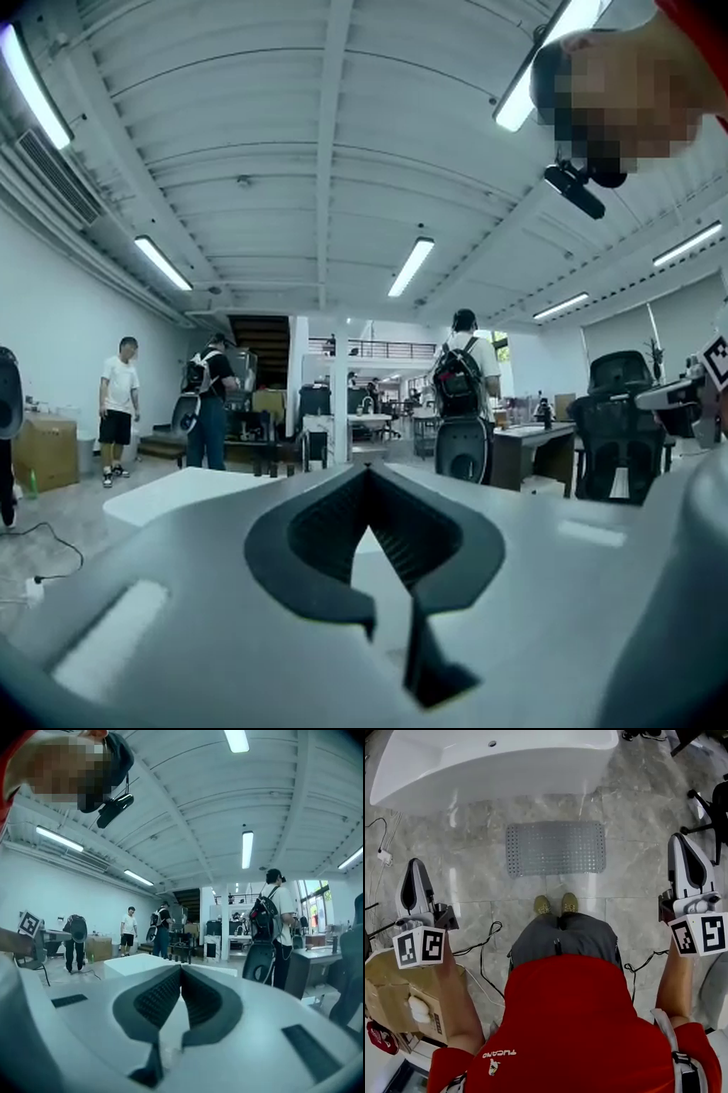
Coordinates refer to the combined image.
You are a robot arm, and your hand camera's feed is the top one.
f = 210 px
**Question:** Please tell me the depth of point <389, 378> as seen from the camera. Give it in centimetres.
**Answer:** 434.3

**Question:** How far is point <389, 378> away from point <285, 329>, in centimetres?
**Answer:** 242.8

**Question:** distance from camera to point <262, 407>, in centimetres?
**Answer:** 353.3

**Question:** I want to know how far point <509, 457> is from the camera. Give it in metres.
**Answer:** 1.353

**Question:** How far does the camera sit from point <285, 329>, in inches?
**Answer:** 173.9

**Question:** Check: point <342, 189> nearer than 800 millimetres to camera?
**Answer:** No.

